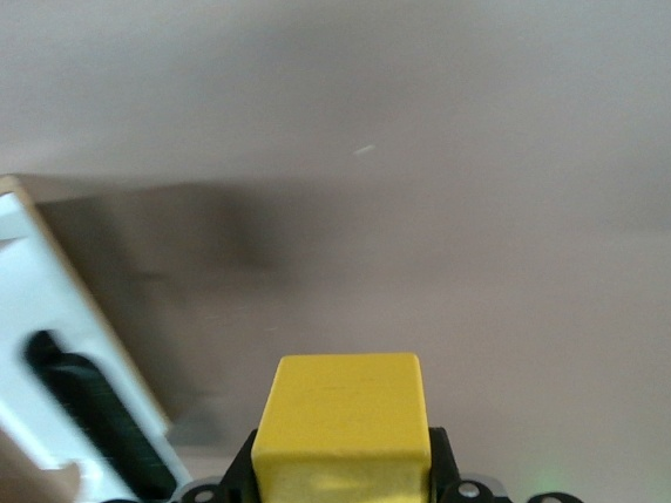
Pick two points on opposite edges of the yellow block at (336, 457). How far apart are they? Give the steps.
Real size ≈ 5.1 cm
Endpoints: (252, 457), (429, 457)
Apparent size = 429 − 252 = 177 px
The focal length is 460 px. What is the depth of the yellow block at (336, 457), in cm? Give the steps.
Depth = focal length × real size ÷ apparent size = 460 × 5.1 ÷ 177 = 13.3 cm
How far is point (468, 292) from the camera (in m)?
0.42
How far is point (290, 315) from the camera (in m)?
0.47
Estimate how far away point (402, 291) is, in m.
0.43
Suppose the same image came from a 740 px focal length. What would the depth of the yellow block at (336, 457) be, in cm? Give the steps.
Depth = focal length × real size ÷ apparent size = 740 × 5.1 ÷ 177 = 21.3 cm
